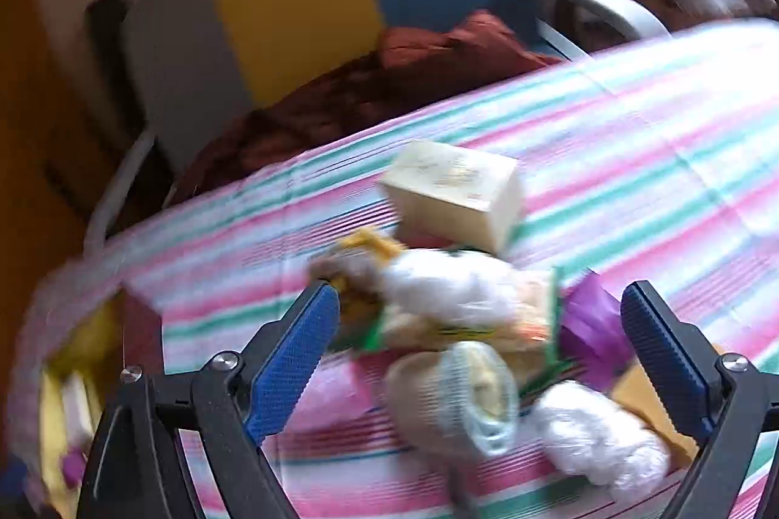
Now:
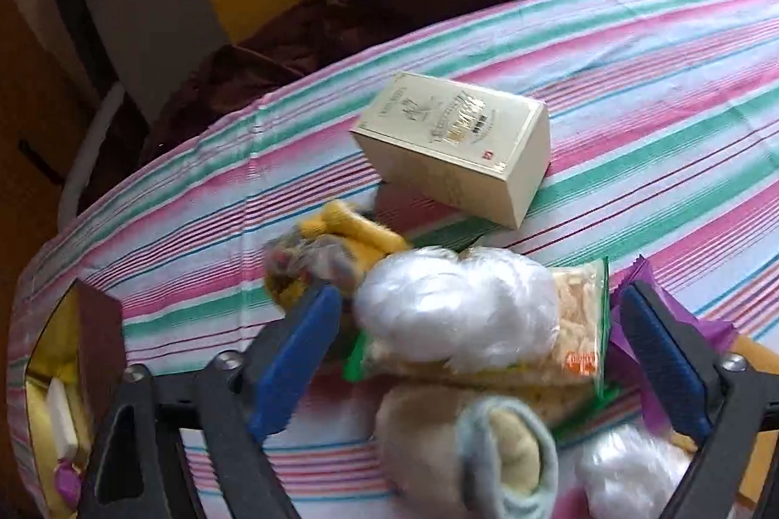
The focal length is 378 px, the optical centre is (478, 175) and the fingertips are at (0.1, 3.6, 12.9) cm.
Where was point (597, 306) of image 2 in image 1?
[548, 298]
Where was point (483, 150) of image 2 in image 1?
[474, 193]
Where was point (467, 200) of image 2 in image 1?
[462, 233]
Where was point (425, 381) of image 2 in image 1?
[423, 350]
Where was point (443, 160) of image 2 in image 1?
[445, 200]
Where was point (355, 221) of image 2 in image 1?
[380, 240]
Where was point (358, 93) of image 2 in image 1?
[381, 155]
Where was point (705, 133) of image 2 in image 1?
[653, 179]
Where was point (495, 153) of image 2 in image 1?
[483, 195]
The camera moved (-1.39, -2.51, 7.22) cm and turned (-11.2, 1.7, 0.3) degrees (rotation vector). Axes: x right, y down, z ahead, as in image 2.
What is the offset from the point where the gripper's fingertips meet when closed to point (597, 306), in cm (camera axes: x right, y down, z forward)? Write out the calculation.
Match in image 1: (548, 298)
Lens distortion: small
Corrected for the turn = (548, 298) rotated by (11.2, -1.7, -0.3) degrees = (534, 220)
Shift in y = 220 - 306 = -86 px
Pixels from centre = 220 - 175 = 45 px
Depth = (focal length * move down - pixels from centre * move ahead) / shift = (378 * (-2.51) - 45 * 7.22) / (-86) = (-948.78 - 324.9) / (-86) = -1273.68 / (-86) = 14.8 cm
Right of the camera ~ 5.1 cm
Down from the camera ~ 5.6 cm
From the fingertips = (right, down, depth) - fingertips = (5.1, 5.6, 14.8) - (0.1, 3.6, 12.9) = (5.0, 2.0, 1.9) cm
Between the fingers? no
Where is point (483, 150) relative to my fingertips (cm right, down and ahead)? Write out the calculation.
Match in image 1: (474, 193)
Lens distortion: small
Corrected for the turn = (474, 193) rotated by (11.2, -1.7, -0.3) degrees = (463, 119)
Shift in y = 119 - 150 = -31 px
Pixels from centre = 119 - 175 = -56 px
Depth = (focal length * move down - pixels from centre * move ahead) / shift = (378 * (-2.51) - (-56) * 7.22) / (-31) = (-948.78 - (-404.32)) / (-31) = -544.46 / (-31) = 17.6 cm
Right of the camera = (x - centre x) * depth / focal length = (483 - 478) * 17.6 / 378 = 0.2 cm
Down from the camera = (y - centre y) * depth / focal length = (150 - 175) * 17.6 / 378 = -1.2 cm
From the fingertips = (right, down, depth) - fingertips = (0.2, -1.2, 17.6) - (0.1, 3.6, 12.9) = (0.1, -4.8, 4.7) cm
Between the fingers? no
